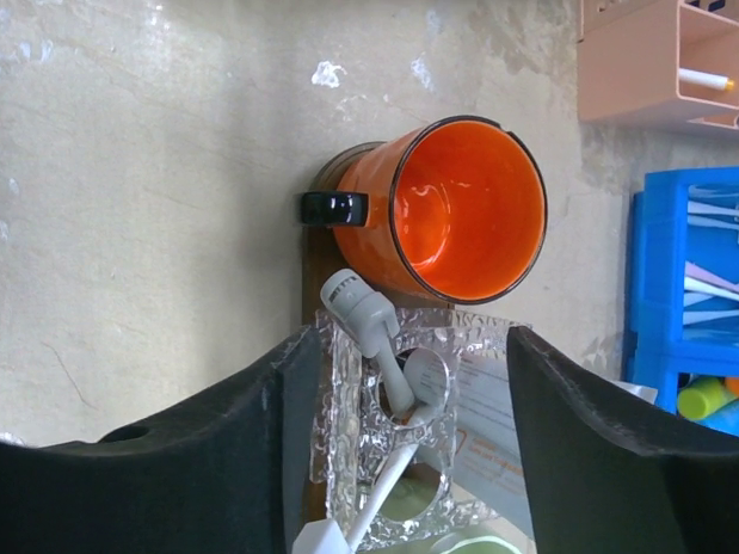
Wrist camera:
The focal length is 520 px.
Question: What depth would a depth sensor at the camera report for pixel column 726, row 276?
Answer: 20.2 inches

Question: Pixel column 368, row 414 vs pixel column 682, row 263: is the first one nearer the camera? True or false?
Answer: True

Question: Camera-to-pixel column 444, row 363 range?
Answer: 9.6 inches

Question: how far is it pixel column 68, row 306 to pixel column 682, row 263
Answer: 16.7 inches

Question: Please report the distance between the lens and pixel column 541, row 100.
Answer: 15.6 inches

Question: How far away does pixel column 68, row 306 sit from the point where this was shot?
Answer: 10.7 inches

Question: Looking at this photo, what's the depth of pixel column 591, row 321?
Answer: 17.1 inches

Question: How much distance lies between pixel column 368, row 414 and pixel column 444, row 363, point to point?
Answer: 1.7 inches

